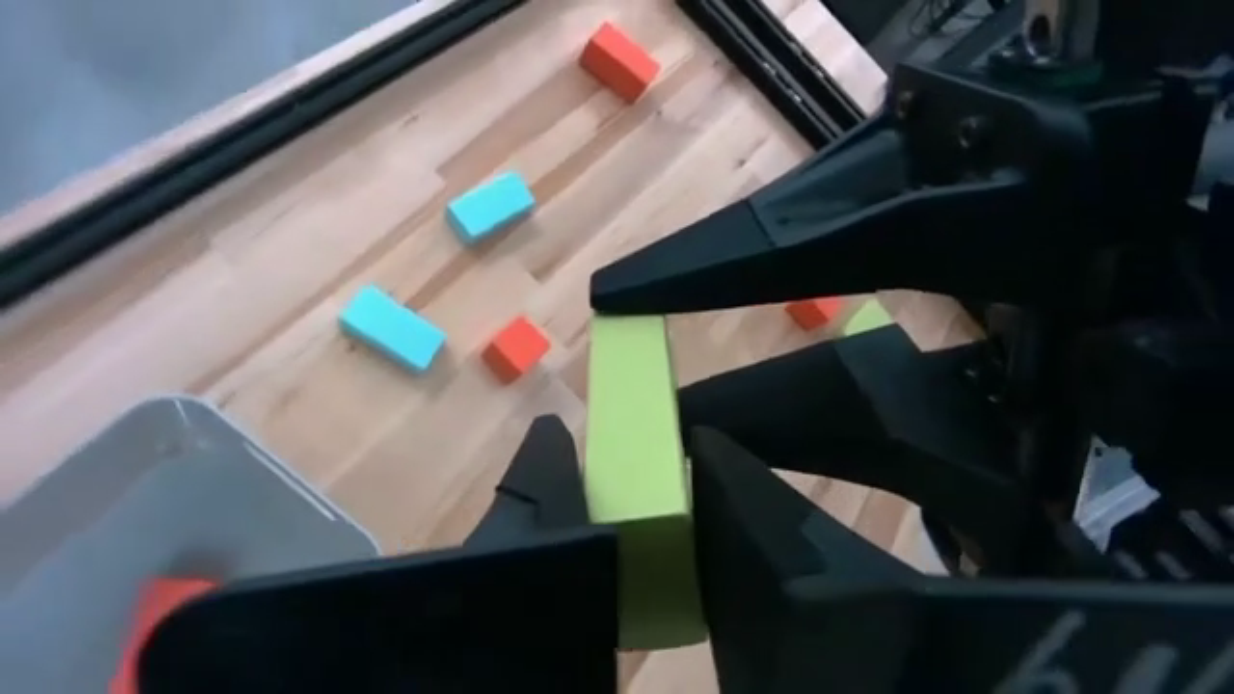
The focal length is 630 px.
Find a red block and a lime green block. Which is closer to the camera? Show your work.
Red block: pixel (515, 349), depth ≈ 40.6 cm
Lime green block: pixel (637, 480), depth ≈ 9.0 cm
Comparison: 9.0 < 40.6
Closer to the camera: lime green block
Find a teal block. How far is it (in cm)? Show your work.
Position in the image: (378, 320)
Edges: (351, 302), (433, 357)
Size in pixels = √((433 − 351)² + (357 − 302)²) = 99 px
Real size ≈ 6.0 cm
Distance = focal length × real size / size in pixels = 630 × 6.0 / 99 = 38.2 cm
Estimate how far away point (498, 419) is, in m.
0.418
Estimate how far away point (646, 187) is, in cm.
52.6
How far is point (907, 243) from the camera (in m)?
0.112
